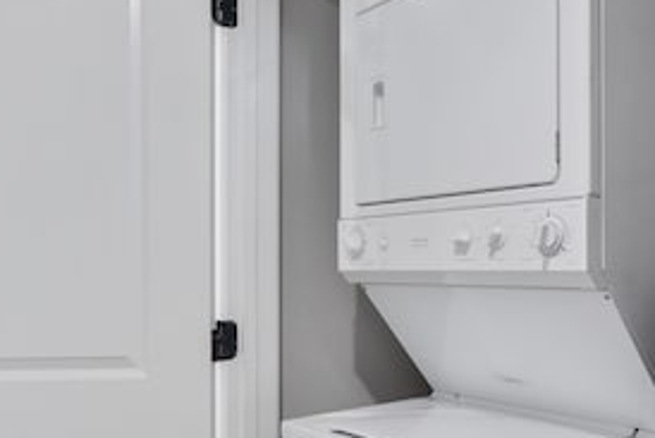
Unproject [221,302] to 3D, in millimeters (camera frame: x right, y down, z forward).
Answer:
(-242, 204, 1835)

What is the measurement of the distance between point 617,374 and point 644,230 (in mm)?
289

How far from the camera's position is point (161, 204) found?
1819 millimetres

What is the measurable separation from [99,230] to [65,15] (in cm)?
48

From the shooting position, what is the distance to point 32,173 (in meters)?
1.81

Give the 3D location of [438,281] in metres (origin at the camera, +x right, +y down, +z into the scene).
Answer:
(0.24, 0.13, 1.54)

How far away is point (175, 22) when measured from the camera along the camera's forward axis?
6.04ft

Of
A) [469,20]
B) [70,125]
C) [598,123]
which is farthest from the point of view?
[70,125]

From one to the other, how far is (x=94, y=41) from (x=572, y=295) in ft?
3.97

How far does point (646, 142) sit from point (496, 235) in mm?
325

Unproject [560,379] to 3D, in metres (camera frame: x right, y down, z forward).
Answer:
(0.49, 0.34, 1.47)

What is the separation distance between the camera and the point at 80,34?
5.99 feet

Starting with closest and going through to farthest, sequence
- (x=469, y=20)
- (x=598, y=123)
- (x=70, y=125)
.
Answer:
(x=598, y=123), (x=469, y=20), (x=70, y=125)

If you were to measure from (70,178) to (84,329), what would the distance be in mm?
340

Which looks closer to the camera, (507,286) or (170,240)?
(507,286)

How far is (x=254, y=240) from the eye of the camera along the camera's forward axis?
186 cm

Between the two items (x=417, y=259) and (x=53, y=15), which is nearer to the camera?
(x=417, y=259)

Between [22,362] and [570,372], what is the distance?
1.21 meters

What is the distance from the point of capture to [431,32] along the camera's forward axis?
5.06 feet

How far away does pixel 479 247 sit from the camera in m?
1.39

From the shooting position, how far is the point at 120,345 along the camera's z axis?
180 centimetres

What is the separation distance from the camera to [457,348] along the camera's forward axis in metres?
1.71
